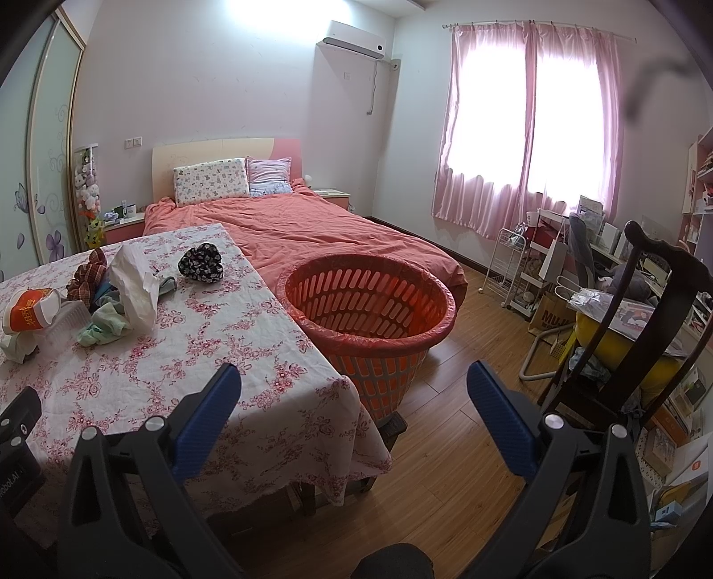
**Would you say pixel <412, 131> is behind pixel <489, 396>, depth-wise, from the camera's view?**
Yes.

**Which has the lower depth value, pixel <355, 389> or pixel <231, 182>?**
Pretty sure it's pixel <355, 389>.

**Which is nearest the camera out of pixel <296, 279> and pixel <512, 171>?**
Pixel <296, 279> is closer to the camera.

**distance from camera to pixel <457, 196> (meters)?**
Close to 2.47m.

